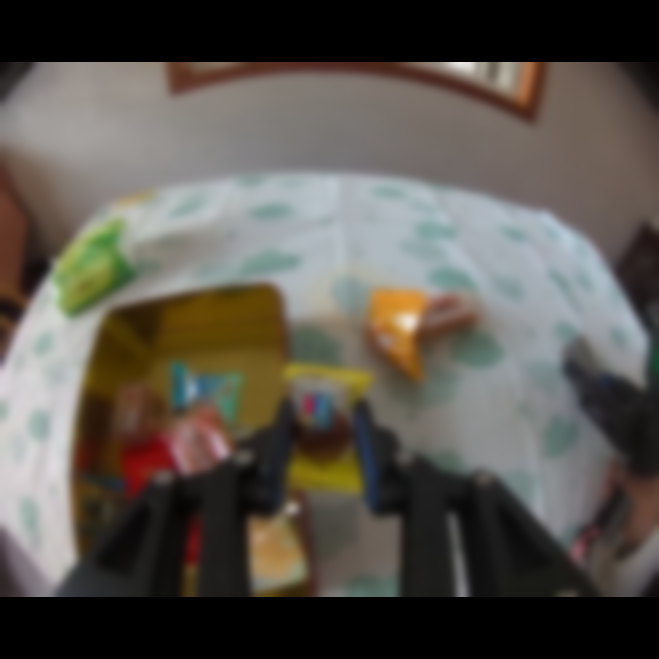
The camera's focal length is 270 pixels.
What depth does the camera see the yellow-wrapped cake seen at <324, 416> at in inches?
Roughly 4.3 inches.
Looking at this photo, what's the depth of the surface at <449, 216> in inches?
Roughly 14.6 inches.
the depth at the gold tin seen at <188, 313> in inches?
Roughly 8.4 inches.
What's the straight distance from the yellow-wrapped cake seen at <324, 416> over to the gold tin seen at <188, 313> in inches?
Roughly 6.6 inches.
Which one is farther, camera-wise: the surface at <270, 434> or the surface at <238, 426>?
The surface at <238, 426>.
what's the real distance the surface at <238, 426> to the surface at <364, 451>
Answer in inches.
Roughly 5.0 inches.
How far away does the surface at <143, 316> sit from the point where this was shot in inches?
Roughly 7.9 inches.
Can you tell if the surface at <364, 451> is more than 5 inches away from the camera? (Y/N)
N.
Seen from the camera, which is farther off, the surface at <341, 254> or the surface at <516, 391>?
The surface at <341, 254>.
